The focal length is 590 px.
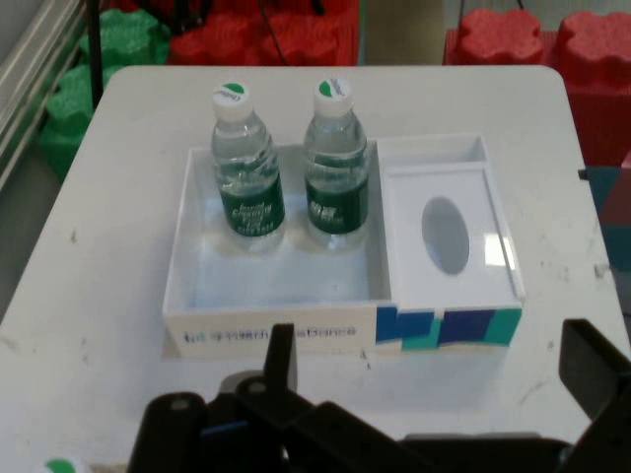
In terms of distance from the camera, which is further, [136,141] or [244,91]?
[136,141]

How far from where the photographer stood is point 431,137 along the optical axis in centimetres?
60.3

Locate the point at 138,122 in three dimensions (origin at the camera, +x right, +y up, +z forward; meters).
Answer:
(-0.227, 0.146, 0.769)

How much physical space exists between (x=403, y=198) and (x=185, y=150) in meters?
0.305

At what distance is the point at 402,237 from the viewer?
533 mm

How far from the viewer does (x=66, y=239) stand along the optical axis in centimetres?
66.0

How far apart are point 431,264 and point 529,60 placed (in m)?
0.503

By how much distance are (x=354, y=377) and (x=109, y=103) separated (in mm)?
502

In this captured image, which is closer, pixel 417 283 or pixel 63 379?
pixel 417 283

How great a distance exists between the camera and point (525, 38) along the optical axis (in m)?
0.888

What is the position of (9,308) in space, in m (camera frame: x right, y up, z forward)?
(-0.311, -0.074, 0.610)

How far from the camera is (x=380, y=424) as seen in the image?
0.513 metres

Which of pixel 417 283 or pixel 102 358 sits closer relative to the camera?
pixel 417 283

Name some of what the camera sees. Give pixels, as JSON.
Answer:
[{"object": "white box", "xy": [266, 335]}, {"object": "green-and-white cap", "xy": [59, 465]}]

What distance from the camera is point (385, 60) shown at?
1658mm

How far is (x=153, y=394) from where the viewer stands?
1.781ft

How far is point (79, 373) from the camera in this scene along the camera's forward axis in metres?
0.561

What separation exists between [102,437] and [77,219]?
0.859ft
